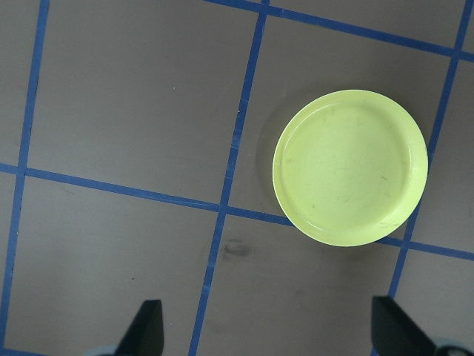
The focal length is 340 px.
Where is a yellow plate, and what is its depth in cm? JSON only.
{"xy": [351, 159], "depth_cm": 41.5}
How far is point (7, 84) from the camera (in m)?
0.392
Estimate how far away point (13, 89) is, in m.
0.393
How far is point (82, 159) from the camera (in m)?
0.408
